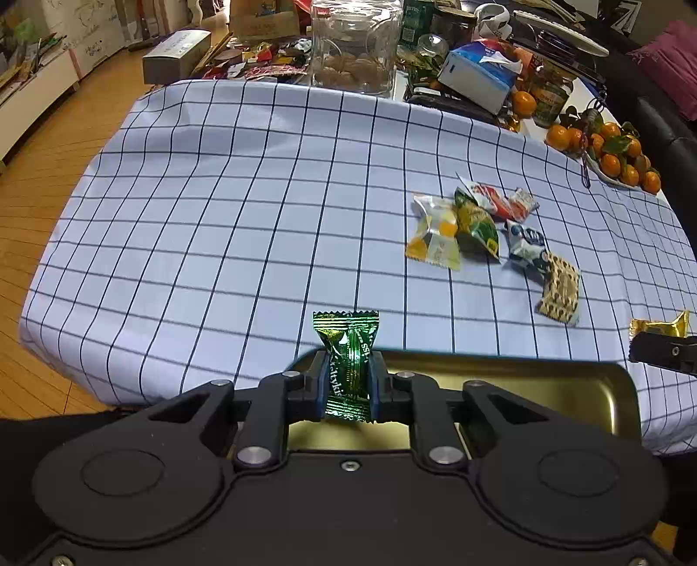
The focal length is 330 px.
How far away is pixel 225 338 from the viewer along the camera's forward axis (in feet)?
0.776

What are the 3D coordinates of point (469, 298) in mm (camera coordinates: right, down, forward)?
(102, 13, 269)

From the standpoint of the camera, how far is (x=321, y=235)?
0.292 meters

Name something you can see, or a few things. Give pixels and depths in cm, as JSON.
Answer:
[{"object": "checked cloth", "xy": [270, 209], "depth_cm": 30.5}, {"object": "gold tray", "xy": [566, 392], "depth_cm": 21.9}, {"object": "green foil candy", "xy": [347, 368], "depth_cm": 14.1}]

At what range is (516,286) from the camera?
278 mm

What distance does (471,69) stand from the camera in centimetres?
35.4

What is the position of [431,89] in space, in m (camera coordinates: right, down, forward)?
(0.117, -0.285, 0.407)

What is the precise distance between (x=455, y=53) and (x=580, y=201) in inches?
10.41

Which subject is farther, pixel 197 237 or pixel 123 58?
pixel 123 58

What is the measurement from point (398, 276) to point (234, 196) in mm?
185

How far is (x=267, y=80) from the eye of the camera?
1.201ft

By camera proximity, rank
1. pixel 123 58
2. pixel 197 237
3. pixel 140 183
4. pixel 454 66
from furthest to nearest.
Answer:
pixel 123 58, pixel 454 66, pixel 140 183, pixel 197 237

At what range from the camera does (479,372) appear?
0.219 m

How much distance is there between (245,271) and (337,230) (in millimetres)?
92

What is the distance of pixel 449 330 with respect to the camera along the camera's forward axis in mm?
253

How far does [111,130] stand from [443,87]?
3.939ft

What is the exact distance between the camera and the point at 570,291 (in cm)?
25.7

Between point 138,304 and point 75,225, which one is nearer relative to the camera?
point 138,304
